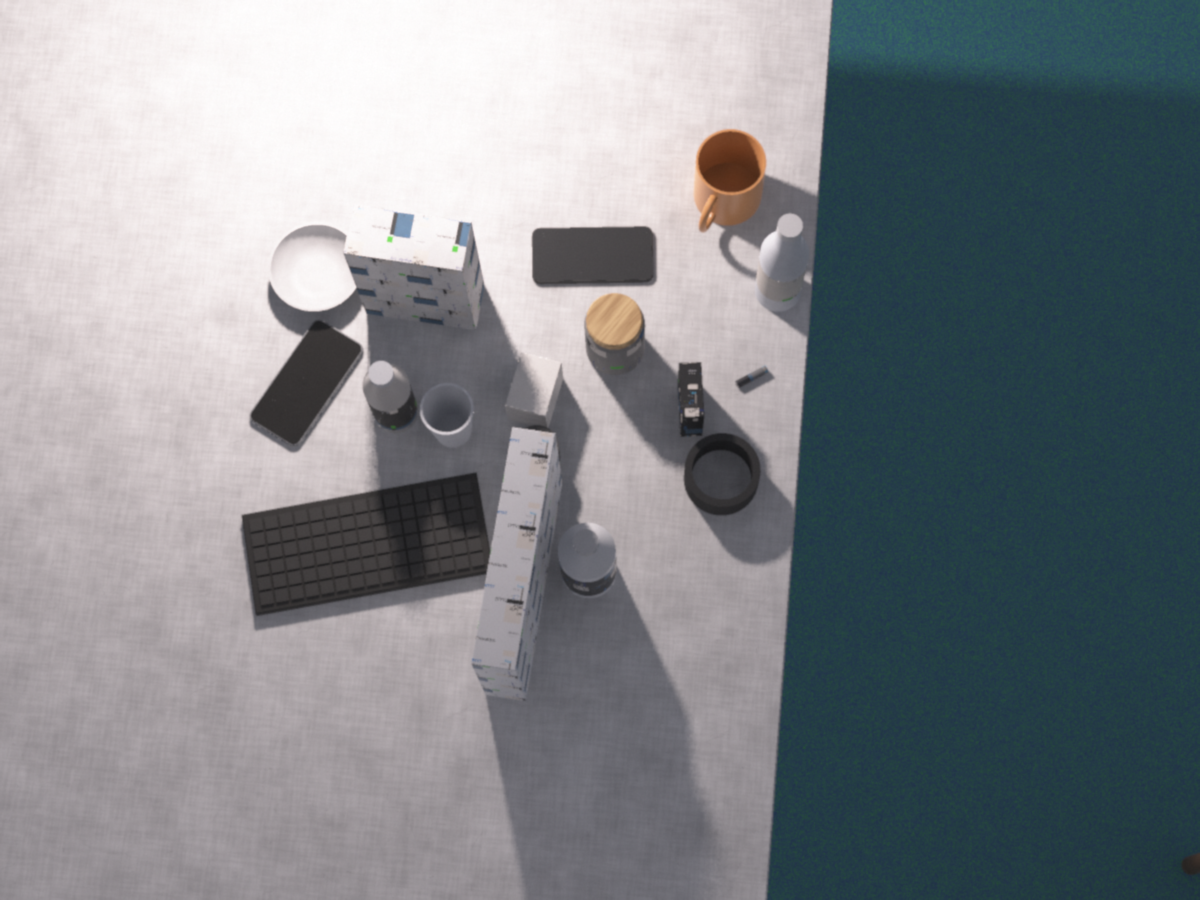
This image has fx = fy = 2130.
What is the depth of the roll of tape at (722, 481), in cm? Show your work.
Physical size ≈ 10.3 cm
Edge pixels: (722, 433), (722, 515)
Apparent size = 515 - 433 = 82 px
Depth = focal length · physical size / apparent size = 2130 · 10.3 / 82 = 267.5 cm
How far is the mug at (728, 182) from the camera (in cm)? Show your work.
Physical size ≈ 12.6 cm
Edge pixels: (726, 225), (732, 129)
Apparent size = √((732 - 726)² + (225 - 129)²) = 96 px
Depth = focal length · physical size / apparent size = 2130 · 12.6 / 96 = 279.6 cm
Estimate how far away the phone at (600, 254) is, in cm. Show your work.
Physical size ≈ 15.6 cm
Edge pixels: (532, 256), (652, 254)
Apparent size = √((652 - 532)² + (256 - 254)²) = 120 px
Depth = focal length · physical size / apparent size = 2130 · 15.6 / 120 = 276.9 cm
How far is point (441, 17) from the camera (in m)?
2.873
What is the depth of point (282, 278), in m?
2.766
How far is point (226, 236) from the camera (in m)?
2.796
